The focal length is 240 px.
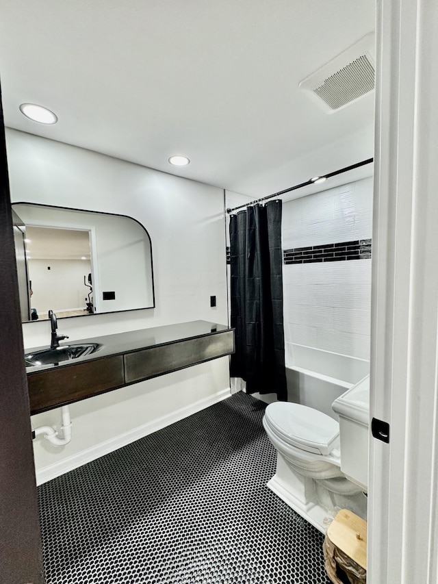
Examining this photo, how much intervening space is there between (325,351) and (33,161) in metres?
2.92

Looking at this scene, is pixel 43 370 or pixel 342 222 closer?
pixel 43 370

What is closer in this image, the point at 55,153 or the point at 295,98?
the point at 295,98

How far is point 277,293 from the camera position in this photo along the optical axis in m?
2.14

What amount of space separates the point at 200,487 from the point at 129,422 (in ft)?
2.51

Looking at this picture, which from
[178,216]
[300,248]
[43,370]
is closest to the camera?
[43,370]

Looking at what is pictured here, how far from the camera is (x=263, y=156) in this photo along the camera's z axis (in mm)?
1823

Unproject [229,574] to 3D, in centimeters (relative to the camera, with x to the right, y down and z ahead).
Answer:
(5, 126, 108)

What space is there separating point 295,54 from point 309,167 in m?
1.11

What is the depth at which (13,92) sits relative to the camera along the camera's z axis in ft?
3.79

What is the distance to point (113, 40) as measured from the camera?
93cm

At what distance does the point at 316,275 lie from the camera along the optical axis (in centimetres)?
265

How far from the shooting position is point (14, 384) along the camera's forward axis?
0.49m

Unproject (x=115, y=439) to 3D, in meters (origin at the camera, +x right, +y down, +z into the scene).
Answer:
(-0.80, 1.14, 1.88)

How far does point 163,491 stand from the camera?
1.50m

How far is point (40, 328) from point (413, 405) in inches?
73.9

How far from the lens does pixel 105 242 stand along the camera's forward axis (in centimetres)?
183

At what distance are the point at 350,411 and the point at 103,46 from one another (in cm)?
171

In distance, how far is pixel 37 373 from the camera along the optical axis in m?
1.13

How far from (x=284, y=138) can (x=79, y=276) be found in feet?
5.51

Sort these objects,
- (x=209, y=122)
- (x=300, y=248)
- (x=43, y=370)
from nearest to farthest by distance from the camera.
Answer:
1. (x=43, y=370)
2. (x=209, y=122)
3. (x=300, y=248)

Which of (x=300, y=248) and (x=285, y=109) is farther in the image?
(x=300, y=248)

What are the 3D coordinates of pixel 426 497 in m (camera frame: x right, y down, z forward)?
(0.45, 0.44, 0.53)
